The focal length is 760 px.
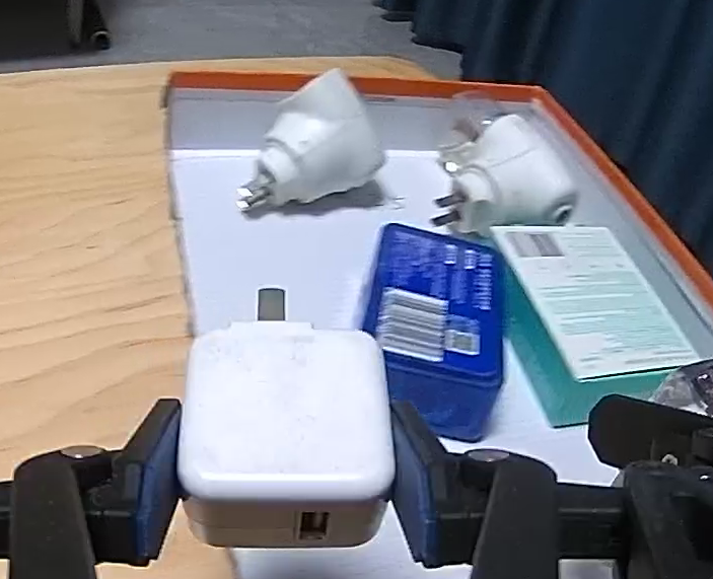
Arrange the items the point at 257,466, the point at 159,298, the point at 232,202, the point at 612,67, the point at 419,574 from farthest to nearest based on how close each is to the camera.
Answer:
the point at 612,67, the point at 232,202, the point at 159,298, the point at 419,574, the point at 257,466

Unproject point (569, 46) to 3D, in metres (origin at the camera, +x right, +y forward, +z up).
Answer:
(0.377, 1.237, 0.417)

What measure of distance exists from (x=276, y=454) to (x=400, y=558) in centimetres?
13.4

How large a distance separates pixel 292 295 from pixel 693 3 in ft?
3.29

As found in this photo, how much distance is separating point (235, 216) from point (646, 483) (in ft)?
0.98

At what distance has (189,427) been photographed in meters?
0.14

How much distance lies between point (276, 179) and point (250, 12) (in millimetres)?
1350

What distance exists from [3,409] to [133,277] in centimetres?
9.1

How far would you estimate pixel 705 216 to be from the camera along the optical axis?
1092mm

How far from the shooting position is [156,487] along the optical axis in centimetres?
11.5

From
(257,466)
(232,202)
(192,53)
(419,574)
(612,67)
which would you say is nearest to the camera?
(257,466)

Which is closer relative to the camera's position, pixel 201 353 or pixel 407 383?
pixel 201 353

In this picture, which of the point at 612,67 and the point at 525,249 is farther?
the point at 612,67

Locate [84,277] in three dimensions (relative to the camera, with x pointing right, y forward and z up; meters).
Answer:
(-0.120, 0.321, 0.005)

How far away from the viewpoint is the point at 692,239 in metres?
1.13

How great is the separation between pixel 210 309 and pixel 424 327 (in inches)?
3.68

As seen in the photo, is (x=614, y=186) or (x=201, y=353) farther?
(x=614, y=186)

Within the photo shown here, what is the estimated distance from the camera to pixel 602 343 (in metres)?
0.30

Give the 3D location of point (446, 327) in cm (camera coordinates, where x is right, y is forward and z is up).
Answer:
(3.5, 28.9, -1.4)

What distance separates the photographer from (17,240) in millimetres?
331

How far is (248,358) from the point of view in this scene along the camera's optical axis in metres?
0.15

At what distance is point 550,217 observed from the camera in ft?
1.23

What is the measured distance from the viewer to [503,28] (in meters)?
1.37
